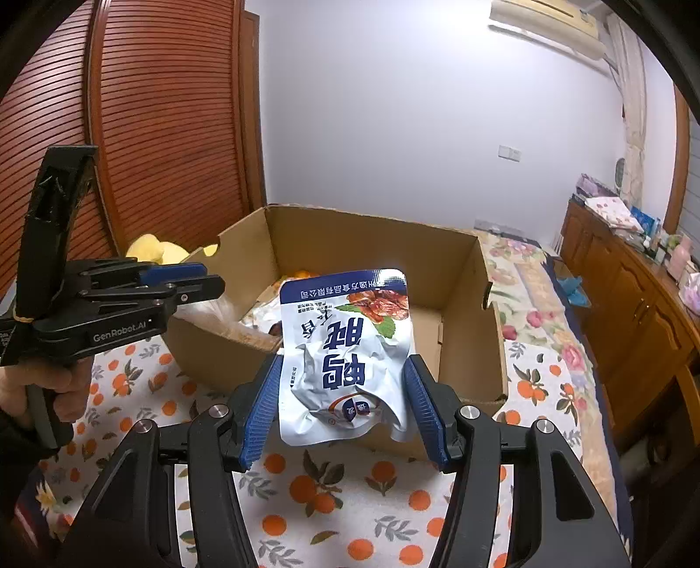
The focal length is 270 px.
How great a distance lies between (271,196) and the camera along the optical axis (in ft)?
7.64

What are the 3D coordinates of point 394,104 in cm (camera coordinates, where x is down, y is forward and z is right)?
(-132.7, 156.9, 36.6)

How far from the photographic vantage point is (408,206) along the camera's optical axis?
201.2 cm

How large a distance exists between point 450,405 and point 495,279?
1.03 m

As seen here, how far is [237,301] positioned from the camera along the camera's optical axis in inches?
13.68

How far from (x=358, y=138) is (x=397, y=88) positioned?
499 millimetres

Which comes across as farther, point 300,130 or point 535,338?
point 300,130

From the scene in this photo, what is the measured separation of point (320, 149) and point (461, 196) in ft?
3.83

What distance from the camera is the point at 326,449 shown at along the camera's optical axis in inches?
8.65

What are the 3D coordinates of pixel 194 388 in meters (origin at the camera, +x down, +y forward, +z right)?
(0.115, 0.264, -0.173)

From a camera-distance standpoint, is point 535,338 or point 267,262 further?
point 535,338

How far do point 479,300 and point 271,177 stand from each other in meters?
2.36

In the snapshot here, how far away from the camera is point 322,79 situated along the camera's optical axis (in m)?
1.58

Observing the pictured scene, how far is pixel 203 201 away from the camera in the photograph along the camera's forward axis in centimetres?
96.8

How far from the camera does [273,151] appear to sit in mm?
2054

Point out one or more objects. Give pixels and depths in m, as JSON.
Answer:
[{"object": "slatted wooden door", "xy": [166, 122], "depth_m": 0.655}, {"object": "floral bedspread", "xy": [538, 315], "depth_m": 0.765}, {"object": "box", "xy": [372, 236], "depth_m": 0.352}]

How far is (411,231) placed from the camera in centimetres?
33.0

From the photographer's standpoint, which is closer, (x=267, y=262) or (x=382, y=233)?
(x=382, y=233)
